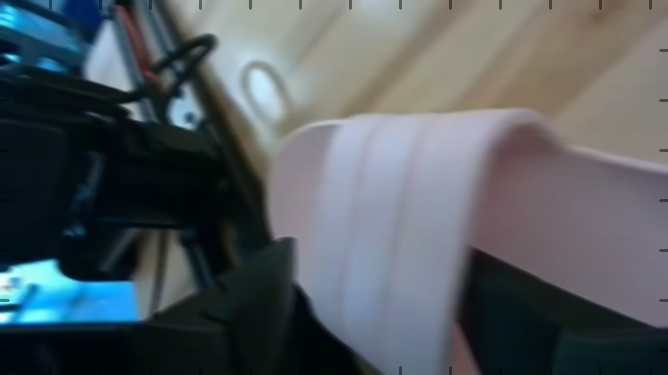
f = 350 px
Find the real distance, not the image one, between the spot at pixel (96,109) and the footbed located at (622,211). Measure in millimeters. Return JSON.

{"value_mm": 228}

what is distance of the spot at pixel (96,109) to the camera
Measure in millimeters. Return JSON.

{"value_mm": 166}

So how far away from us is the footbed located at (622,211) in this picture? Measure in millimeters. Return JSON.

{"value_mm": 122}

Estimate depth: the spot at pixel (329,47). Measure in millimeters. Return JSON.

{"value_mm": 212}

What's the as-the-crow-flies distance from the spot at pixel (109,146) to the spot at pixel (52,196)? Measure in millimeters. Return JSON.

{"value_mm": 47}

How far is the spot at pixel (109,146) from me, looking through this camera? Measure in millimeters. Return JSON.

{"value_mm": 186}

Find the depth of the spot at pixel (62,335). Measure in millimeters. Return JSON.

{"value_mm": 35}

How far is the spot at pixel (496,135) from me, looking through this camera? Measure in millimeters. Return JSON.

{"value_mm": 100}

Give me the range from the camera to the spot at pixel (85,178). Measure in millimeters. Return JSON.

{"value_mm": 171}

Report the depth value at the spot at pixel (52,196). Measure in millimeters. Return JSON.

{"value_mm": 146}

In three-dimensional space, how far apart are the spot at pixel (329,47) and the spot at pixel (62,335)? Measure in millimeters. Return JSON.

{"value_mm": 205}

